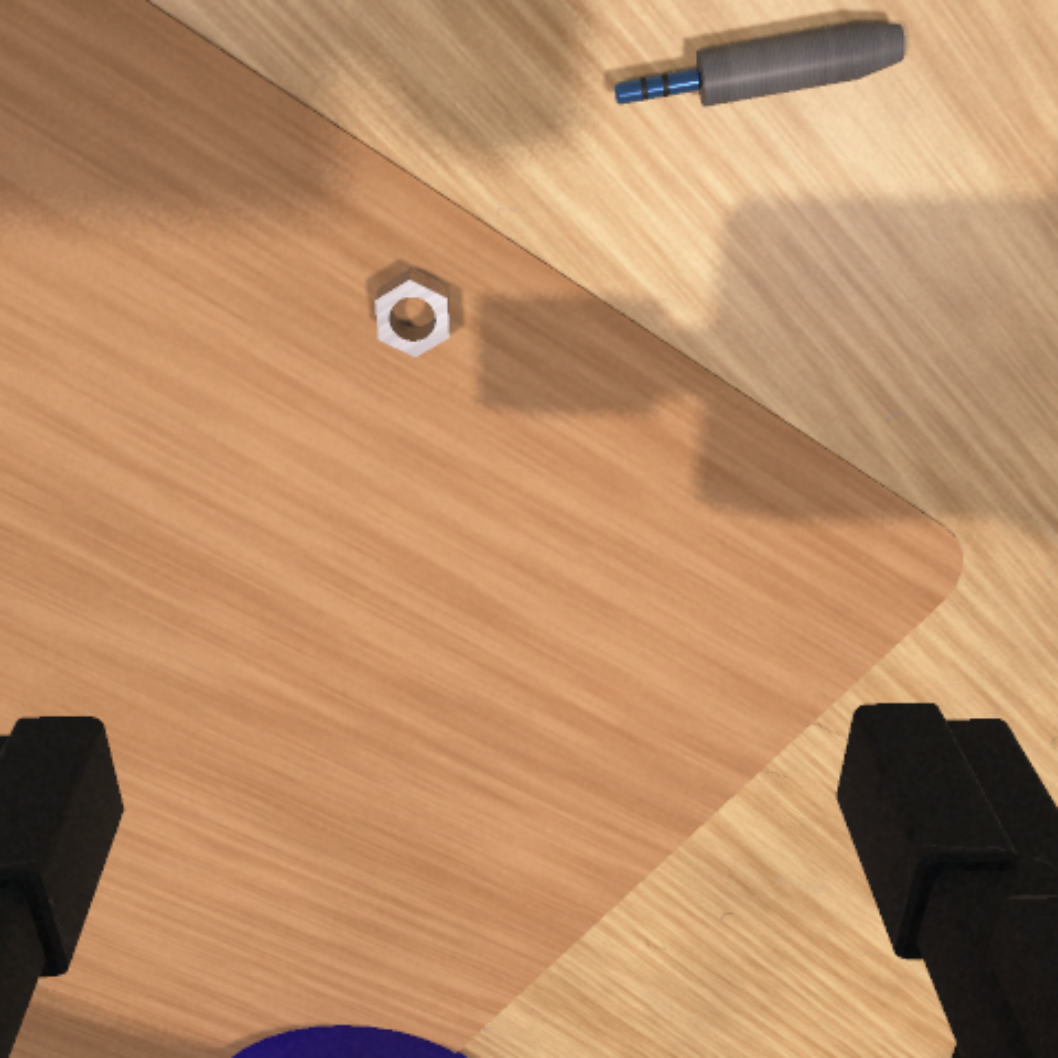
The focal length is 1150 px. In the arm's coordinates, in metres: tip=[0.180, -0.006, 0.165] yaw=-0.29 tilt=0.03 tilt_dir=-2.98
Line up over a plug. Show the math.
Plug: at (776, 65)
Spot straight below the gripper: (491, 286)
Gap right in the picture ≈ 0.045 m
Gap up in the picture ≈ 0.039 m
Picture right, in the arm's axes = (cos(yaw), sin(yaw)) = (cos(-0.29), sin(-0.29)) = (0.958, -0.286)
Picture up, in the arm's axes = (-sin(yaw), cos(yaw)) = (0.286, 0.958)
Move = gap right × picture right + gap up × picture up = 0.045 × (0.958, -0.286) + 0.039 × (0.286, 0.958) = (0.054, 0.024) m
Goal = tip + move = (0.180, -0.006) + (0.054, 0.024) = (0.234, 0.018) m
Distance to move = √(0.054² + 0.024²) = 0.059 m
Lined up to begin with (within 0.02 m)? 0.059 ≥ 0.02, so no
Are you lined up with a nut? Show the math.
Nut: at (402, 331)
Spot straight below the gripper: (491, 286)
Gap right in the picture ≈ -0.016 m
Gap up in the picture ≈ -0.008 m
Picture right, in the arm's axes = (cos(yaw), sin(yaw)) = (cos(-0.29), sin(-0.29)) = (0.958, -0.286)
Picture up, in the arm's axes = (-sin(yaw), cos(yaw)) = (0.286, 0.958)
Move = gap right × picture right + gap up × picture up = -0.016 × (0.958, -0.286) + (-0.008) × (0.286, 0.958) = (-0.018, -0.003) m
Goal = tip + move = (0.180, -0.006) + (-0.018, -0.003) = (0.162, -0.009) m
Distance to move = √((-0.018)² + (-0.003)²) = 0.018 m
Lined up (within 0.02 m)? 0.018 < 0.02, so yes
